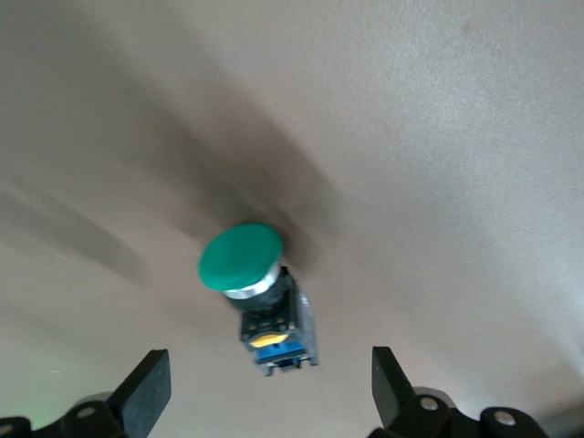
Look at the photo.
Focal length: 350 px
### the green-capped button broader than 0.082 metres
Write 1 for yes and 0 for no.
0

